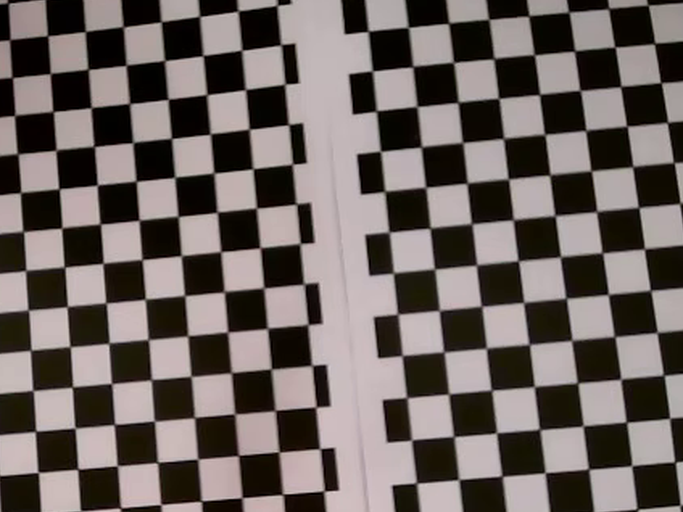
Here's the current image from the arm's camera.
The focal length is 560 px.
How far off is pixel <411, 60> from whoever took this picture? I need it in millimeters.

103

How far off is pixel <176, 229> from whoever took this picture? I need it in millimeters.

96

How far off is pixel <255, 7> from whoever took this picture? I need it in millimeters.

101

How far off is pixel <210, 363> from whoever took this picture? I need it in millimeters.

95

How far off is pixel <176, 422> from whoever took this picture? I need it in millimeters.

94

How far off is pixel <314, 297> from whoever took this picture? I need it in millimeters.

98

